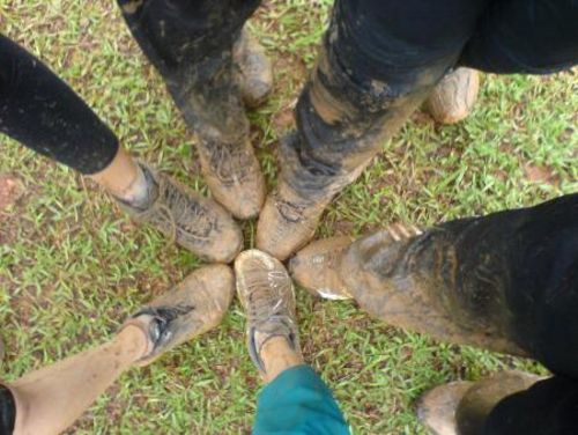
How long do you think the sneaker at pixel x=187, y=219 is in m?
Answer: Roughly 0.26 metres
The sneaker at pixel x=187, y=219 — depth in m?
Answer: Roughly 1.80 metres
check: width of the sneaker at pixel x=187, y=219 < 0.2 metres? True or false?
Answer: True
